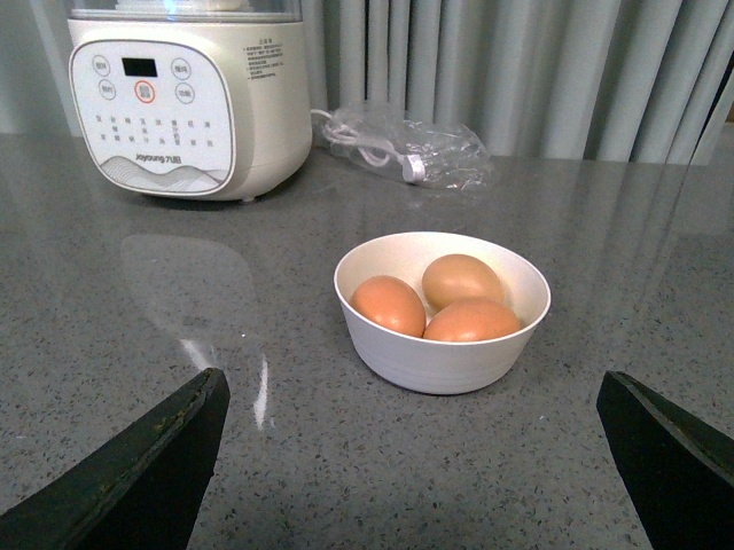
### Which is at less depth: the point at (x=385, y=410) or the point at (x=567, y=76)?
the point at (x=385, y=410)

### camera-to-point at (x=498, y=102) minus camera-to-point at (x=101, y=111) in cm?
~22.8 centimeters

### Verify: the point at (x=346, y=236) has smaller depth from the camera than the point at (x=76, y=171).
yes

### Need depth of the point at (x=204, y=57) from the camera. I need it in cm.
~36.6 centimeters

### how far is it the point at (x=567, y=76) to the point at (x=346, y=236)
I need it in cm.
~41.6 centimeters

### Measure how far the point at (x=204, y=57) and the point at (x=498, y=102) are from each other. I need it in cm.
~41.5 centimeters

### Estimate, in the real 3D scene, the distance from the point at (x=76, y=171) to the point at (x=385, y=410). I need it in cm.
~53.7 centimeters

